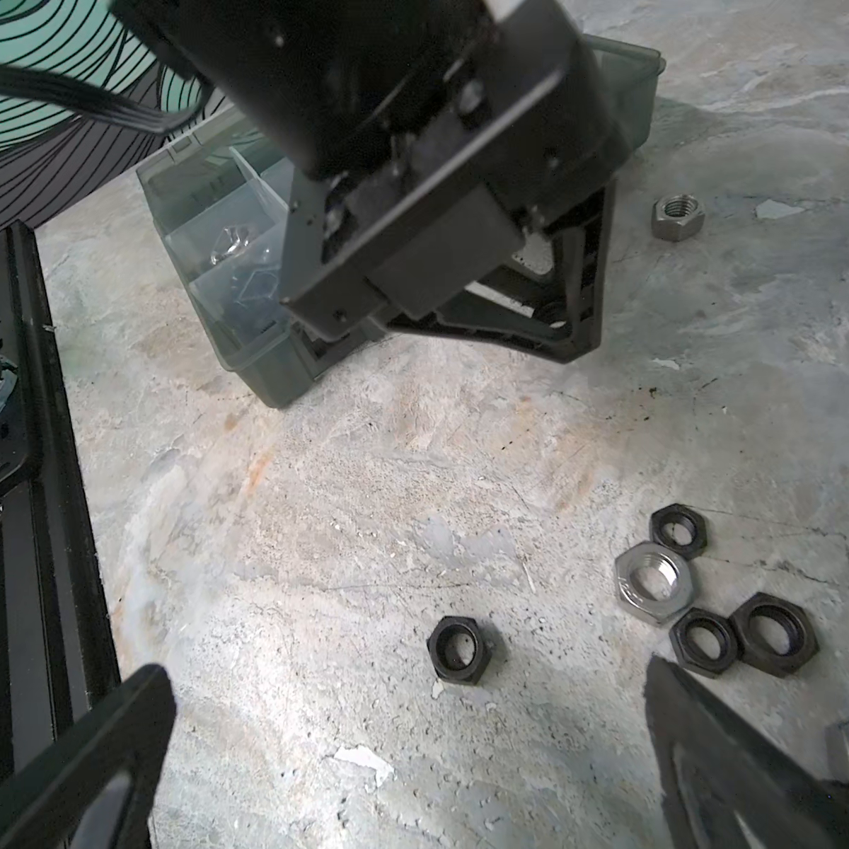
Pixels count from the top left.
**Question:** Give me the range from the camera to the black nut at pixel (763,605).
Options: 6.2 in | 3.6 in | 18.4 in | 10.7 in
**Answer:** 6.2 in

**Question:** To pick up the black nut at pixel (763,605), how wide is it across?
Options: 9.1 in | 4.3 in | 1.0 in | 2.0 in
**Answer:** 1.0 in

